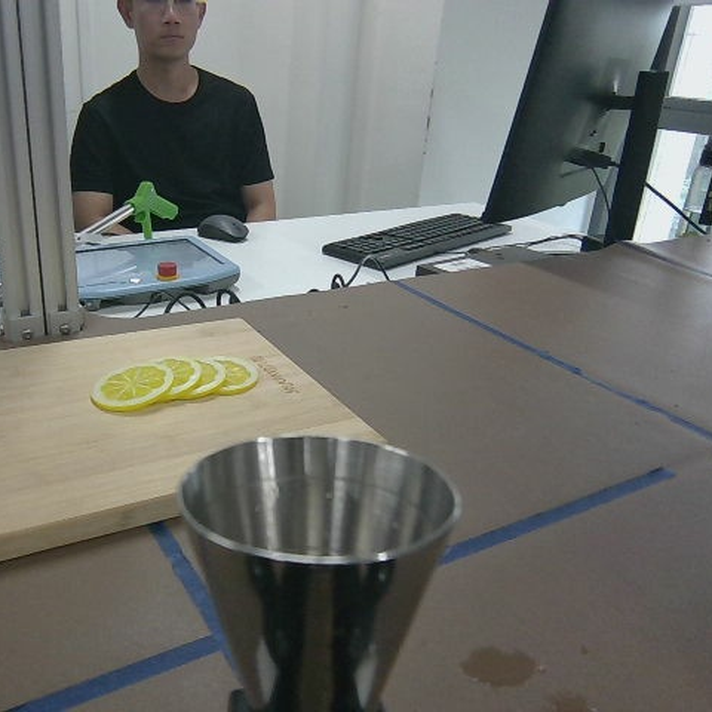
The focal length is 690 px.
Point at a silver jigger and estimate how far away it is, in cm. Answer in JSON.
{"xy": [319, 533], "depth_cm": 14.4}
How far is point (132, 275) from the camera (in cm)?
102.3
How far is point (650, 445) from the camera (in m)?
0.488
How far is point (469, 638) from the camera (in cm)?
32.2
